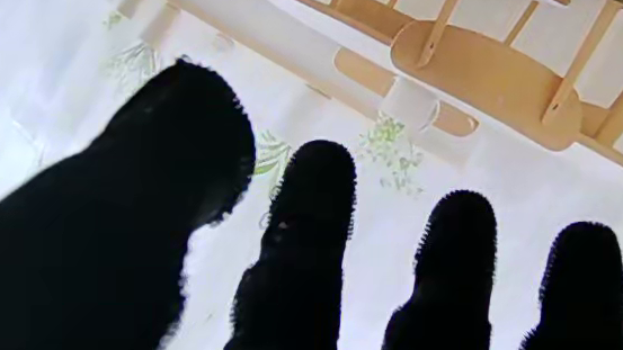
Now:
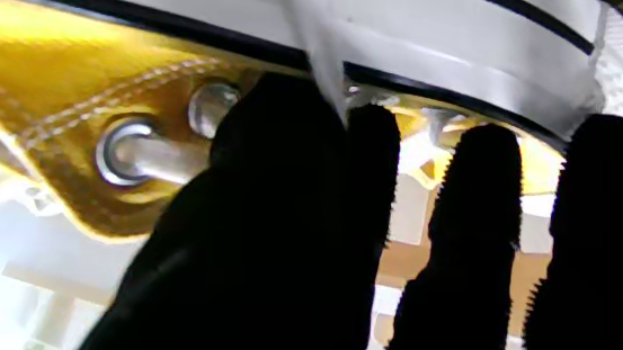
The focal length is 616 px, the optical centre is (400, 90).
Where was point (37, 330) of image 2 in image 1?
[119, 5]
